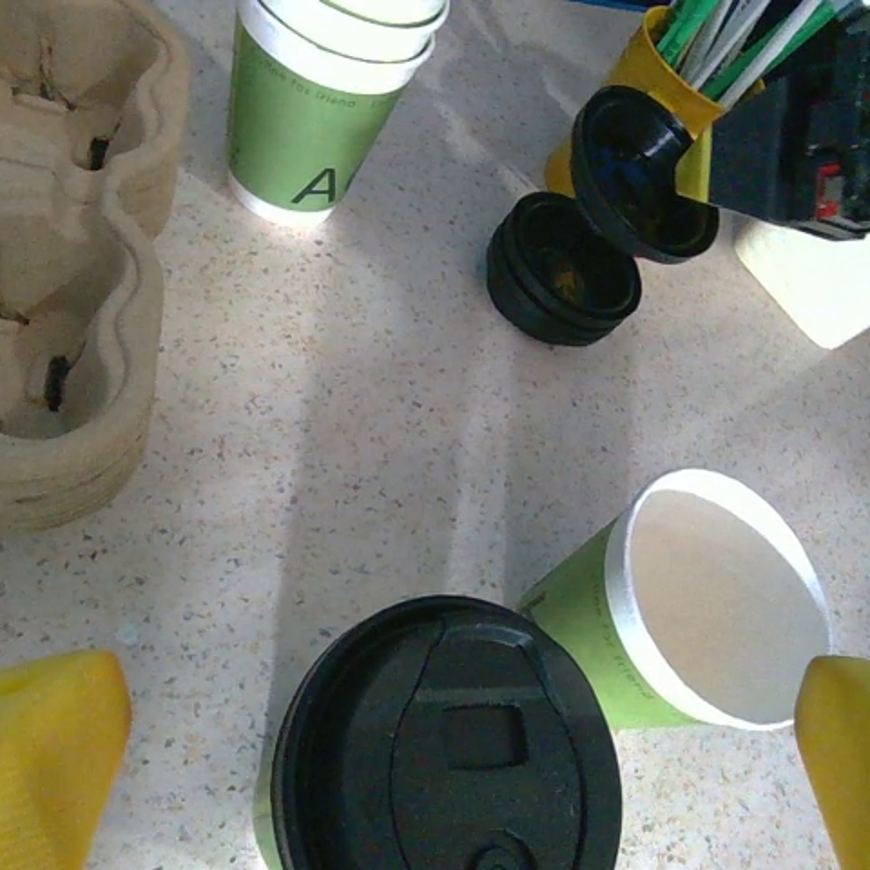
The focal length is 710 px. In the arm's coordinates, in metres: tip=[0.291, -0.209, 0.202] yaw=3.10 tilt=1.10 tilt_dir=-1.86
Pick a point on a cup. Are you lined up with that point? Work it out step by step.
Cup: pixel (689, 611)
Going straight down, the gripper lands at: (305, 767)
Gap right in the picture ≈ 0.124 m
Gap up in the picture ≈ 0.056 m
Picture right, in the arm's axes = (cos(yaw), sin(yaw)) = (cos(3.10), sin(3.10)) = (-0.999, 0.042)
Picture up, in the arm's axes = (-sin(yaw), cos(yaw)) = (-0.042, -0.999)
Move = gap right · picture right + gap up · picture up = 0.124 · (-0.999, 0.042) + 0.056 · (-0.042, -0.999) = (-0.126, -0.051) m
Target = tip + move = (0.291, -0.209) + (-0.126, -0.051) = (0.165, -0.260) m
Distance to move = √((-0.126)² + (-0.051)²) = 0.136 m
Lined up (within 0.02 m)? 0.136 ≥ 0.02, so no
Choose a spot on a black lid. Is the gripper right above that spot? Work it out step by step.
Black lid: pixel (443, 744)
Going straight down, the gripper lands at: (305, 767)
Gap right in the picture ≈ 0.029 m
Gap up in the picture ≈ 0.006 m
Picture right, in the arm's axes = (cos(yaw), sin(yaw)) = (cos(3.10), sin(3.10)) = (-0.999, 0.042)
Picture up, in the arm's axes = (-sin(yaw), cos(yaw)) = (-0.042, -0.999)
Move = gap right · picture right + gap up · picture up = 0.029 · (-0.999, 0.042) + 0.006 · (-0.042, -0.999) = (-0.029, -0.005) m
Target = tip + move = (0.291, -0.209) + (-0.029, -0.005) = (0.262, -0.214) m
Distance to move = √((-0.029)² + (-0.005)²) = 0.029 m
Lined up (within 0.02 m)? 0.029 ≥ 0.02, so no
